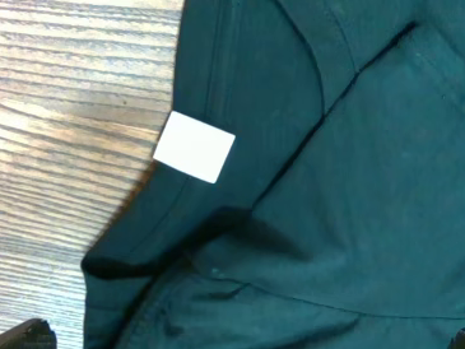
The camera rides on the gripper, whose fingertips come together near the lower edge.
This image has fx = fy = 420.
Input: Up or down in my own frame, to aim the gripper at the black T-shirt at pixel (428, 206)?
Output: down
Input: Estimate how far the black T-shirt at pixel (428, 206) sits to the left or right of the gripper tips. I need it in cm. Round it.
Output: right 10
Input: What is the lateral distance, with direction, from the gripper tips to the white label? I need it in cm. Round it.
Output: left 3
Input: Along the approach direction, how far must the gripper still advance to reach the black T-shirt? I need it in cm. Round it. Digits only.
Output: 14
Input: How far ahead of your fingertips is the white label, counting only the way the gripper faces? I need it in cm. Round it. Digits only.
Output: 13
